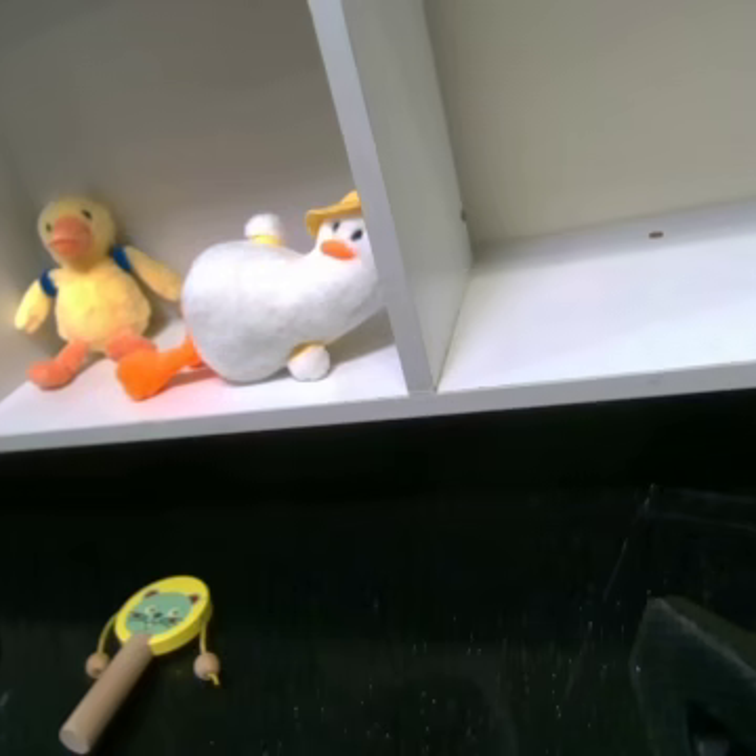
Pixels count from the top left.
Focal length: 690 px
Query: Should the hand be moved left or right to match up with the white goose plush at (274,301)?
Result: Left.
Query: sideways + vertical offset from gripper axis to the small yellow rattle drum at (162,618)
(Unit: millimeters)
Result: 84 mm to the left, then 191 mm down.
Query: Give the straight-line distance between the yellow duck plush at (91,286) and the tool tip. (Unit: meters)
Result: Around 0.414 m.
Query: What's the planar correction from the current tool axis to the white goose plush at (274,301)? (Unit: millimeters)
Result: 30 mm to the left, then 55 mm down.
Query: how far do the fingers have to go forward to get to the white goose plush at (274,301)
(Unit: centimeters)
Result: Around 25.4 cm.
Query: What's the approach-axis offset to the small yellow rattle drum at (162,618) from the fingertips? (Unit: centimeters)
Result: Around 17.1 cm.
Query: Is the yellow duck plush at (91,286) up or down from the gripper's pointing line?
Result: Down.
